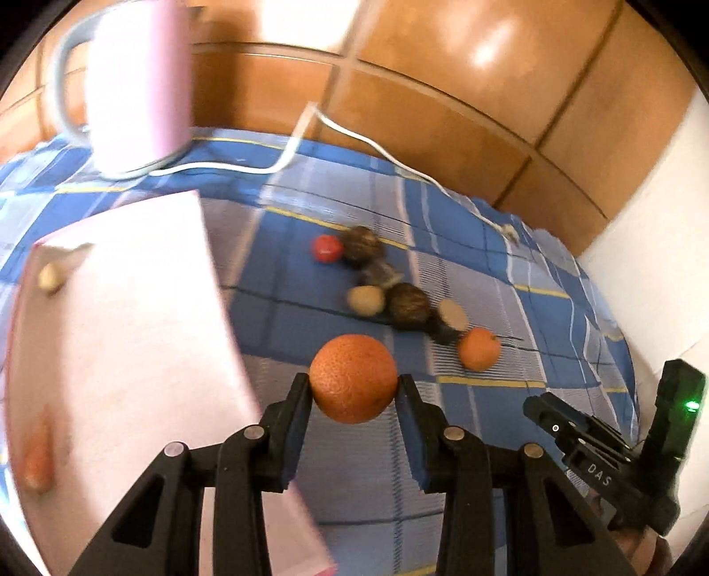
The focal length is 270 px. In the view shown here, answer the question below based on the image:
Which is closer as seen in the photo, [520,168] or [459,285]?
[459,285]

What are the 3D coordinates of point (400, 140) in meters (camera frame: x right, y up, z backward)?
(0.082, 0.289, -0.398)

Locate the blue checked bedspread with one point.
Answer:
(491, 414)

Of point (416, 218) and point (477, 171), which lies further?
point (477, 171)

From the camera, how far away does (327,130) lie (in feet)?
1.27

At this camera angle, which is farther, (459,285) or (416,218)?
(416,218)

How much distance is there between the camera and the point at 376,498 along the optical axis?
5.59 inches

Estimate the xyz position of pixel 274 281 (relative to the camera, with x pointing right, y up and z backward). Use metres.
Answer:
(-0.063, 0.022, -0.214)

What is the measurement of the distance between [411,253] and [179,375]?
256 mm

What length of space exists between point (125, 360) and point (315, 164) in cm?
33.1

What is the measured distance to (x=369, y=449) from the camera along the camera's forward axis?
16.2 centimetres

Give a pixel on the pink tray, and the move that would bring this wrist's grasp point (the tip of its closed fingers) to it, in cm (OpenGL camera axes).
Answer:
(133, 355), offset (-14.6, 0.4, -0.7)

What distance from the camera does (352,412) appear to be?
0.334ft

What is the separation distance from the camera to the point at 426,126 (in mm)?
373

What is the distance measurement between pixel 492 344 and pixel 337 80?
1.400 feet

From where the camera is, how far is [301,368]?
18.1cm

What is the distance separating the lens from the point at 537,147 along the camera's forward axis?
1.220ft

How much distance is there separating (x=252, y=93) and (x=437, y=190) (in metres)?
0.34

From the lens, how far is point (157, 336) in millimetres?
151
